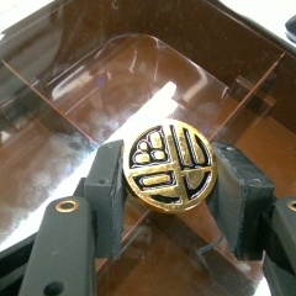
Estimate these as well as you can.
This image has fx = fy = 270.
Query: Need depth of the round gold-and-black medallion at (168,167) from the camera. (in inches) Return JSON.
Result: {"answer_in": 3.4}
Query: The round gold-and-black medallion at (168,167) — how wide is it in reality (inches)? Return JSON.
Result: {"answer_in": 1.2}
